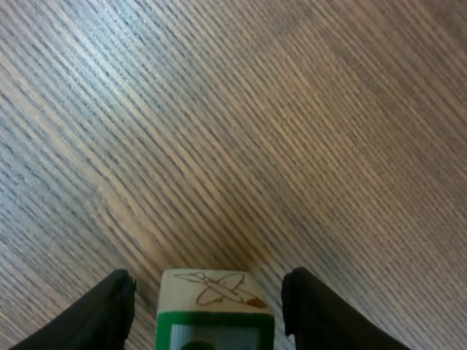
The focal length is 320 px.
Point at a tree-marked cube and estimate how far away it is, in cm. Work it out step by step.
Position in the image: (215, 314)
Opposite edges: (158, 309), (269, 309)
Size in pixels = 269 - 158 = 111 px
Actual size ~ 2.8 cm
Distance = focal length * actual size / size in pixels = 320 * 2.8 / 111 = 8.1 cm
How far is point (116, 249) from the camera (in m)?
0.105
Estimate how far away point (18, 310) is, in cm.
10.2
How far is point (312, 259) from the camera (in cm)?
11.2
